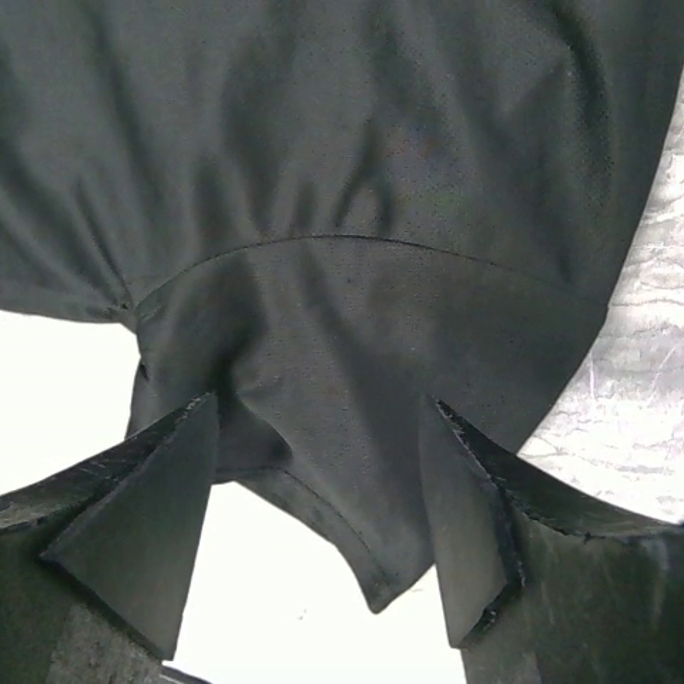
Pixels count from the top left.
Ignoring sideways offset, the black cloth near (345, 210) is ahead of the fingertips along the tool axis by 8.8 centimeters.
